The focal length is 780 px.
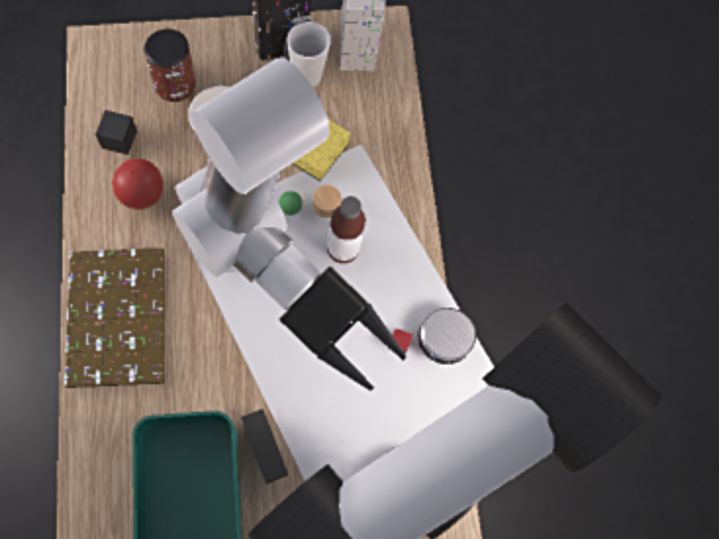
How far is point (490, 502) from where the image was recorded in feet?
5.805

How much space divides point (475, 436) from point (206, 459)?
1.928 feet

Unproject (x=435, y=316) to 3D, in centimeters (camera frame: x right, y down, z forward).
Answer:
(11.6, 7.3, 121.8)

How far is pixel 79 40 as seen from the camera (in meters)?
1.378

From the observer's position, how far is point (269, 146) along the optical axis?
2.418ft

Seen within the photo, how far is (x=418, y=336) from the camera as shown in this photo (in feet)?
4.046

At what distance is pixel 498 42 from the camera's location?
220.0 centimetres

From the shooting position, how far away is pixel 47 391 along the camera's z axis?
1760 millimetres

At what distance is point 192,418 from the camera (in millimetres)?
1123

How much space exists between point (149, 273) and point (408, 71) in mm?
579

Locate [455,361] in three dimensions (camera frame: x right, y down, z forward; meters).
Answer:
(0.145, 0.141, 1.209)

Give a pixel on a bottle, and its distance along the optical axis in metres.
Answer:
[345,230], 1.156 metres

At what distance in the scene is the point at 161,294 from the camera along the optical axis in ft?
3.988

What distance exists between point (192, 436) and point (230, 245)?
401 millimetres

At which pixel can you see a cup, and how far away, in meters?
(308, 44), 1.348 meters

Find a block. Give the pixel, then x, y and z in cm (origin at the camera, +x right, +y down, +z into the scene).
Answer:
(265, 445), at (-13.8, 25.9, 112.8)

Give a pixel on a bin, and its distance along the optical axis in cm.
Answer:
(187,492), 112.2 cm

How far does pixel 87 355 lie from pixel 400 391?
1.604 ft

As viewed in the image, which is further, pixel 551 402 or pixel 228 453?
pixel 228 453
